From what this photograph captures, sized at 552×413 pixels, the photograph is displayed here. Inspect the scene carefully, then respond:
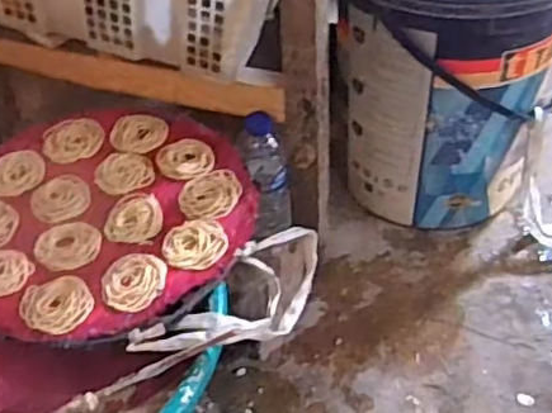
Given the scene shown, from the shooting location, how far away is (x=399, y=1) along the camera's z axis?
852 mm

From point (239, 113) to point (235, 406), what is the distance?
35.3cm

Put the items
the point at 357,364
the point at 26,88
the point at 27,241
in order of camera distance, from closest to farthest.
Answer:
the point at 27,241 → the point at 357,364 → the point at 26,88

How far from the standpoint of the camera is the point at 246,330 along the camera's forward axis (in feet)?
2.377

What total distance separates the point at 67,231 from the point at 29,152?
0.524 feet

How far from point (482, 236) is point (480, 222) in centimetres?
2.1

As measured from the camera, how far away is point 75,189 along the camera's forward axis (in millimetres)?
874

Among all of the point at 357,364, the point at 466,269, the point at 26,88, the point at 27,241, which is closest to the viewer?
the point at 27,241

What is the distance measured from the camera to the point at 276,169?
3.069 feet

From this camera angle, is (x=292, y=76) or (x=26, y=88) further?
(x=26, y=88)

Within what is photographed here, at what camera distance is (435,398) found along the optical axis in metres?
0.861

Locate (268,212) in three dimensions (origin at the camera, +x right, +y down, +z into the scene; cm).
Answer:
(-1.0, 0.8, 100.4)

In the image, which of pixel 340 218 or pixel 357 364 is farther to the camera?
pixel 340 218

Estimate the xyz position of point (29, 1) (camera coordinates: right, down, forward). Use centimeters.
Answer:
(-29.3, -24.4, 87.1)

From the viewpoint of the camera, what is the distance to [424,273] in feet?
3.324

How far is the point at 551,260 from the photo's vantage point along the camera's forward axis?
1.025 meters

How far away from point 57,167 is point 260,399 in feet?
1.238

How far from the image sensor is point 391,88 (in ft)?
3.044

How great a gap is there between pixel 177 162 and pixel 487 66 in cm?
38.8

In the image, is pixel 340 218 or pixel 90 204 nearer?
pixel 90 204

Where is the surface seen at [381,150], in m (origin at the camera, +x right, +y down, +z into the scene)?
(0.145, -0.078, 1.014)

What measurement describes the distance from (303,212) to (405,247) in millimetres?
179

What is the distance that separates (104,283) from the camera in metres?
0.766
